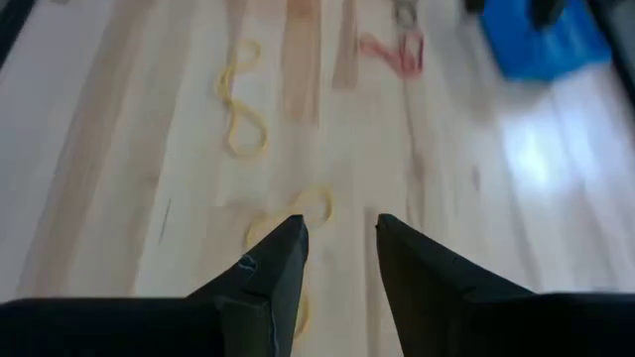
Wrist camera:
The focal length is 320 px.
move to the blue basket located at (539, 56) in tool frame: 24 cm right, 6 cm up, 29 cm forward
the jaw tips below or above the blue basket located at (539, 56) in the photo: below
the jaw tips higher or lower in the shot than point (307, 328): higher
